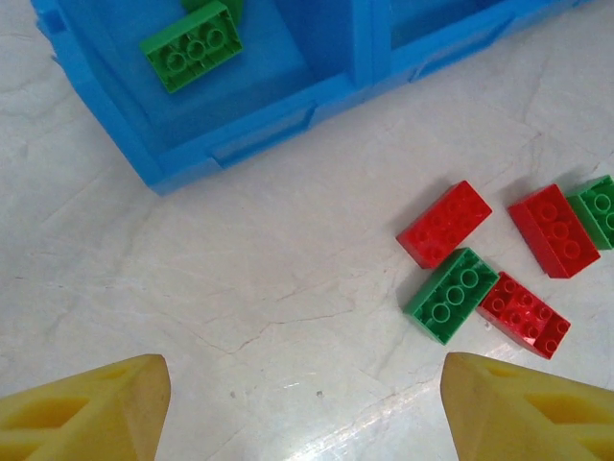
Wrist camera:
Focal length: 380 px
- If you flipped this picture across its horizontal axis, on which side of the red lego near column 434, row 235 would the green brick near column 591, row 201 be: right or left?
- Right.
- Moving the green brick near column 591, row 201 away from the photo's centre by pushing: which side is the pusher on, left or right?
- Left.
